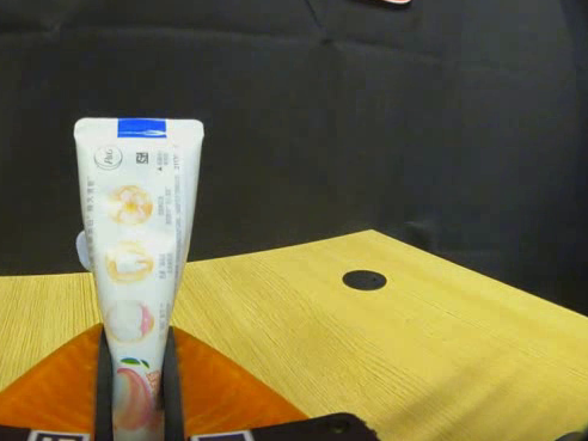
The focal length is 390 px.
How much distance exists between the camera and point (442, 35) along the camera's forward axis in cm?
59.0

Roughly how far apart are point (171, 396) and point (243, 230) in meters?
0.437

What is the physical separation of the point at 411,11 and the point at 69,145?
0.570 metres

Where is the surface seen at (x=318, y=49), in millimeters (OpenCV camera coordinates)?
(49, -247, 466)

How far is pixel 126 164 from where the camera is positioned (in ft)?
0.305

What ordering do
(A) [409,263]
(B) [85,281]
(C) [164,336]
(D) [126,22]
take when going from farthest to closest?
1. (A) [409,263]
2. (B) [85,281]
3. (D) [126,22]
4. (C) [164,336]

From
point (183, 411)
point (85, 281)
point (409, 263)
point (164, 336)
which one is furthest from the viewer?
point (409, 263)

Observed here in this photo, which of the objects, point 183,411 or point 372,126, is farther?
point 372,126

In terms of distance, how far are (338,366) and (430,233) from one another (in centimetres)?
53.1

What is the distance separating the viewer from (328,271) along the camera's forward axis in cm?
52.1

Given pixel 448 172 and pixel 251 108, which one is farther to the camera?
pixel 448 172

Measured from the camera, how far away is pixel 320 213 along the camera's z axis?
0.593 m

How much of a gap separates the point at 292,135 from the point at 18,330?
42.5 centimetres

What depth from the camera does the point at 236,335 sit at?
0.366 m

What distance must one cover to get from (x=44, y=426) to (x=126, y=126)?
0.305 ft

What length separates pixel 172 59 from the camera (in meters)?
0.372

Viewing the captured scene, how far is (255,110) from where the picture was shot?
1.494 ft

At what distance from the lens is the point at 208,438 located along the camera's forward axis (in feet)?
0.242

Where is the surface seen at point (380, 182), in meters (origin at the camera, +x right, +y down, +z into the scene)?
(0.149, -0.066, 0.636)

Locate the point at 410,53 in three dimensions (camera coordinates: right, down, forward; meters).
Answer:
(0.216, -0.285, 0.560)

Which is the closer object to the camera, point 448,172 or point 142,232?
point 142,232

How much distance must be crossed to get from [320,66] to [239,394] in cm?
47.5

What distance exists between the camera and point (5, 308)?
33.2 cm
